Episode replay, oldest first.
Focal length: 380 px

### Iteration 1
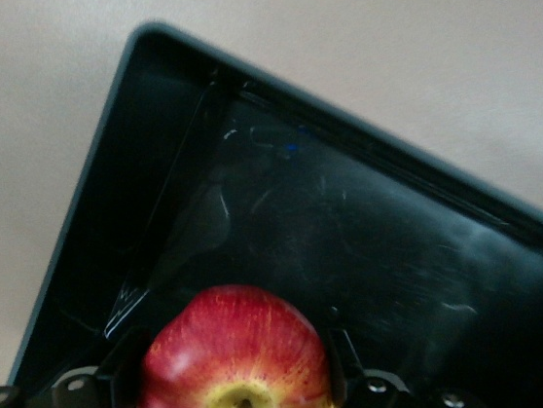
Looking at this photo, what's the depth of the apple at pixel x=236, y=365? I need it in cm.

12.1

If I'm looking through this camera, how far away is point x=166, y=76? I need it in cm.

19.5

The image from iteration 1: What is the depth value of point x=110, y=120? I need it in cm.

16.4


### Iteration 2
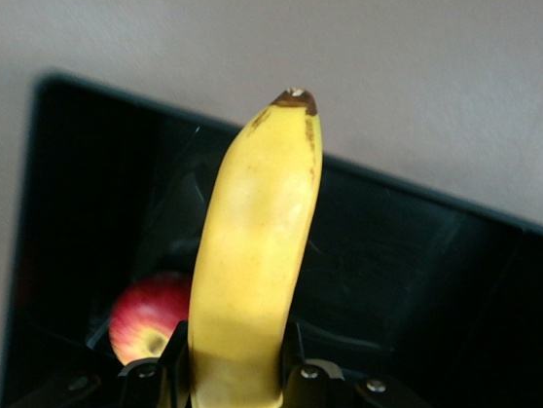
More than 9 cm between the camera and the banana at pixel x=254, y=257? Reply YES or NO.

YES


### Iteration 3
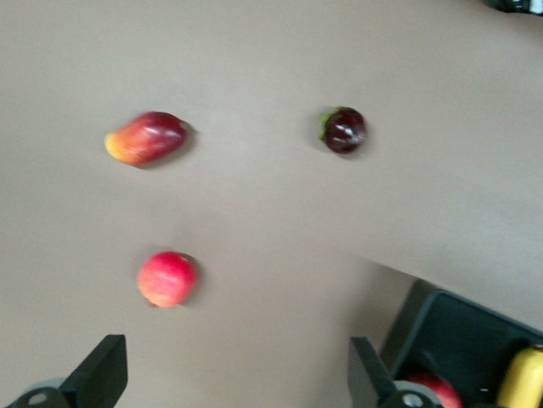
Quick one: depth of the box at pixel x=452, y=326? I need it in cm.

53.3

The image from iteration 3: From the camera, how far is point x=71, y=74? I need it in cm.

59.2

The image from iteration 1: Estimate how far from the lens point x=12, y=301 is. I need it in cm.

30.3

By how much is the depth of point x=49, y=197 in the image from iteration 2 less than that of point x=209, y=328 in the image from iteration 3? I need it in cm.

37.4

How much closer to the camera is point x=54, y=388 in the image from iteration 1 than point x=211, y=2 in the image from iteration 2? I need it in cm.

14.6

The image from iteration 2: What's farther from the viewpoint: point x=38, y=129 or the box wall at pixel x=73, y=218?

box wall at pixel x=73, y=218

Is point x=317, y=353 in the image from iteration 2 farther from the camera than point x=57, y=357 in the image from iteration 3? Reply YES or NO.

NO

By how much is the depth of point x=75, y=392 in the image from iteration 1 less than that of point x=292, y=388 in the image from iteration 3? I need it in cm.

46.3

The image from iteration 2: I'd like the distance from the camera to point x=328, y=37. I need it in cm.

25.4

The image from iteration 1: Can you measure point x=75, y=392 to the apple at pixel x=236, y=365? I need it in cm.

4.8

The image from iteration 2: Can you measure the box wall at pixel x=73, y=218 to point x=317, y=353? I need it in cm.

21.5

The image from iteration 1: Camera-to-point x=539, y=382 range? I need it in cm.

27.0

